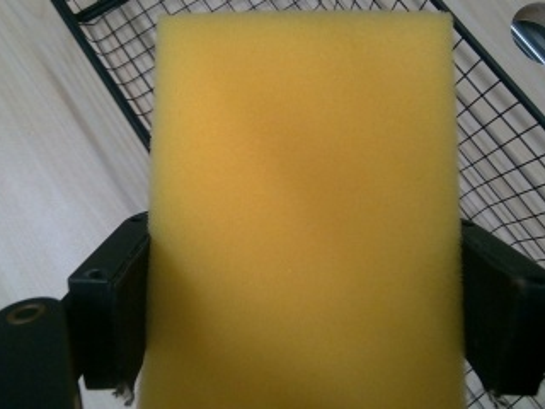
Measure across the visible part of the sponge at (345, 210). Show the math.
Real size: about 6.5 cm
Endpoints: (150, 210), (457, 210)
Apparent size = 457 - 150 = 307 px
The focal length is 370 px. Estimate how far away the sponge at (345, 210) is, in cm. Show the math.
Depth = focal length * real size / apparent size = 370 * 6.5 / 307 = 7.8 cm
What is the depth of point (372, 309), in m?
0.076
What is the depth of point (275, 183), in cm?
7.7
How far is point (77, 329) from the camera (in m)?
0.065
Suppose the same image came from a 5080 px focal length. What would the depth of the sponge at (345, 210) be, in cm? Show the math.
Depth = focal length * real size / apparent size = 5080 * 6.5 / 307 = 107.6 cm
